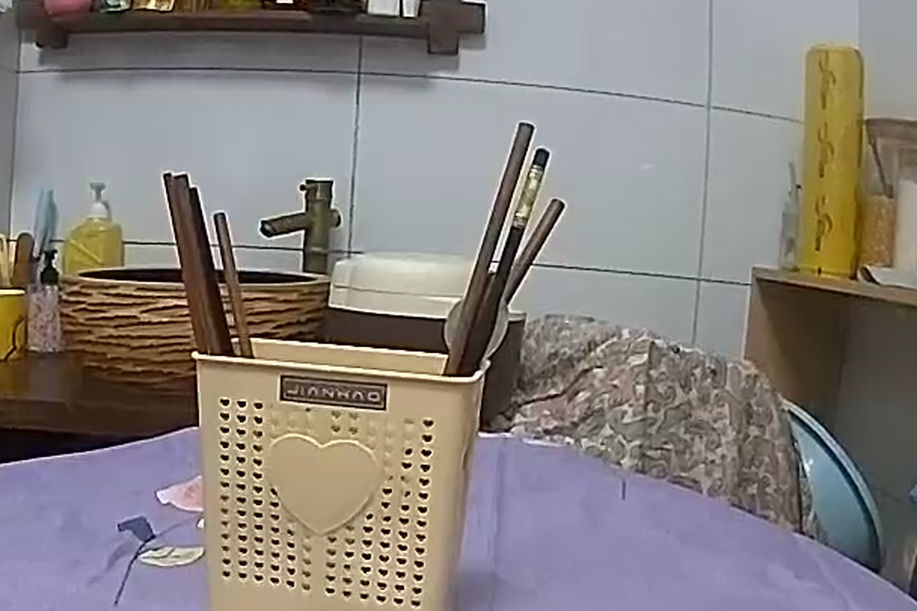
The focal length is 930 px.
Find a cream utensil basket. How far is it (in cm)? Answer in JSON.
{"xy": [329, 451], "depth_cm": 44.8}
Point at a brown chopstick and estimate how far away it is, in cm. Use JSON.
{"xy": [456, 362], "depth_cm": 44.7}
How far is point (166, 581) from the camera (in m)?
0.558
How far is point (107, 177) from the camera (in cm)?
150.0
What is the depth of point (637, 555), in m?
0.627
